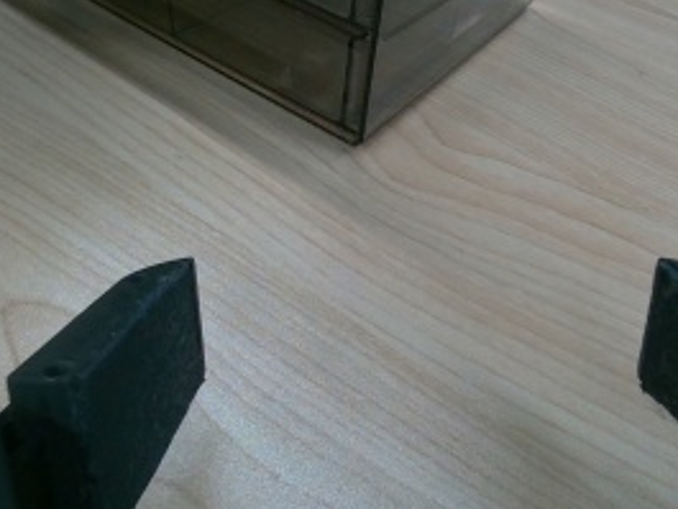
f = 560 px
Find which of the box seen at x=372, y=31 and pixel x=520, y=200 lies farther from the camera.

pixel x=520, y=200

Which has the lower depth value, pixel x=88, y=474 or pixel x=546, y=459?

pixel x=88, y=474

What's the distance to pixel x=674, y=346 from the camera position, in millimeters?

84 millimetres

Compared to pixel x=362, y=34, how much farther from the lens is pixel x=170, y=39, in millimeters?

51 millimetres

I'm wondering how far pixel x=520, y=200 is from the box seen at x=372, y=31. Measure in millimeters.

65 millimetres

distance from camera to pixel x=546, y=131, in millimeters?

185 millimetres

